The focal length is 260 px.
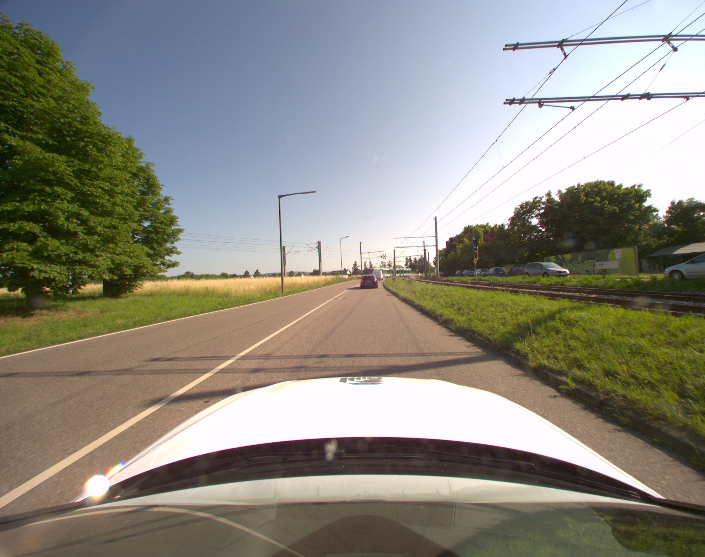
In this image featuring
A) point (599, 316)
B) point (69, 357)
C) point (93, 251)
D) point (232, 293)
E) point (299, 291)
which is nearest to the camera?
point (599, 316)

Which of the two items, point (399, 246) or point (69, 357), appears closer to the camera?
point (69, 357)

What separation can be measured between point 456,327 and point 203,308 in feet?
37.0

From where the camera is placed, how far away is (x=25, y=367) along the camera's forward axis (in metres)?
4.73

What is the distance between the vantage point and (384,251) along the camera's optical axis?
66.9m

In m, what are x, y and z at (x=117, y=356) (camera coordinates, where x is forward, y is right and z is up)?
(5.24, -4.77, -1.57)

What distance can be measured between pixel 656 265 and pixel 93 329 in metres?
60.6

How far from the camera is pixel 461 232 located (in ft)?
234

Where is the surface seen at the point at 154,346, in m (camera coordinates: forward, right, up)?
(6.01, -4.62, -1.56)

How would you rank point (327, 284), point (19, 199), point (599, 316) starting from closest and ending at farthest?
point (599, 316) → point (19, 199) → point (327, 284)

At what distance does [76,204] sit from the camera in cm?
992

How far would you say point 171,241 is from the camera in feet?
61.9

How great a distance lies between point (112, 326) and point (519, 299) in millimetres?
12196

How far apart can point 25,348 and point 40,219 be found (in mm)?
7825

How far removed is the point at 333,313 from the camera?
34.1 ft

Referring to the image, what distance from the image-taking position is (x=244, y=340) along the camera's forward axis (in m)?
6.32

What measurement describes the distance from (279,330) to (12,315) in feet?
32.7

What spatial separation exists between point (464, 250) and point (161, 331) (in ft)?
176

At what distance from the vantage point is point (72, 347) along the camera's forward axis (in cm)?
601

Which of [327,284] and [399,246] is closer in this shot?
[327,284]

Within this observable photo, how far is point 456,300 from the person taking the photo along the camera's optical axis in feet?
31.0

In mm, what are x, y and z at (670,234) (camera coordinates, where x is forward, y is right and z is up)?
(40390, 47880, 6397)

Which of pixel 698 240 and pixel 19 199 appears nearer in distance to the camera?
pixel 19 199
